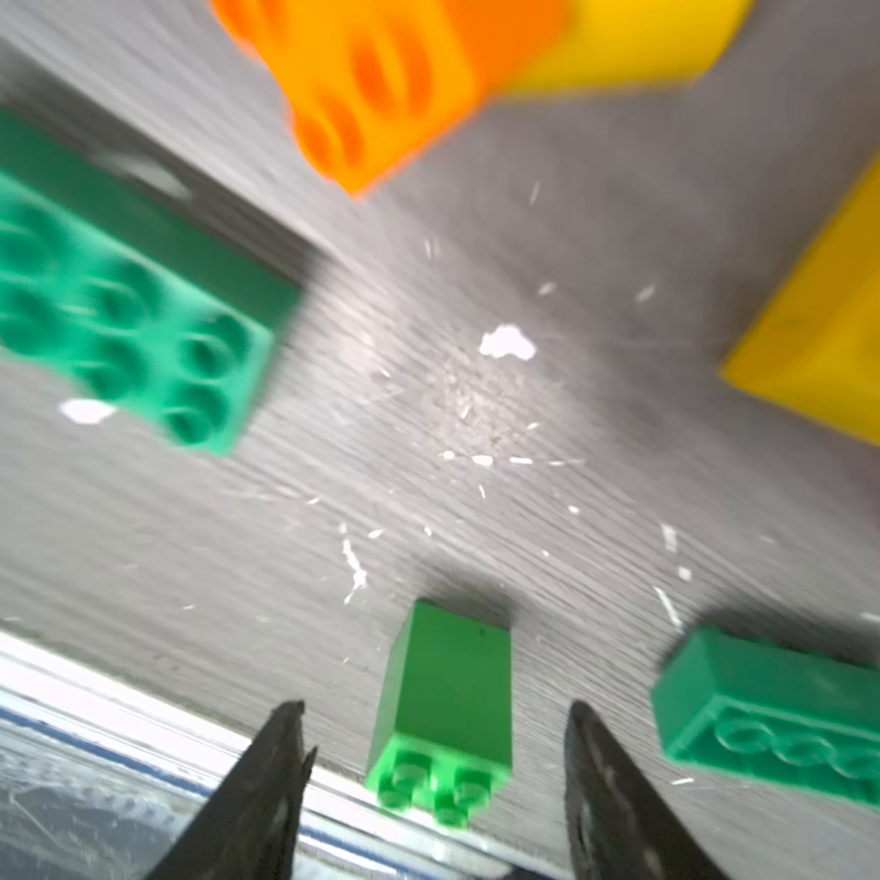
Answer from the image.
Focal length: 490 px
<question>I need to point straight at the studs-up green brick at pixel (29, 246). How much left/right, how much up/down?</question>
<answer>7.4cm left, 7.8cm up.</answer>
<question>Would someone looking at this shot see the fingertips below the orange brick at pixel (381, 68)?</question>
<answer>Yes.</answer>
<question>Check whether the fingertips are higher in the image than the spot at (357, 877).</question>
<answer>Yes.</answer>
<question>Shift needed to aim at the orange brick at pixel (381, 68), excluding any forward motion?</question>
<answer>0.8cm left, 9.9cm up.</answer>
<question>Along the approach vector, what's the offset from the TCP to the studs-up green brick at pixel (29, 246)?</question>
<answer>3.0cm.</answer>
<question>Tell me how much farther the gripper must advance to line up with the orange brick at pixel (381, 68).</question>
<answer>0.9cm.</answer>
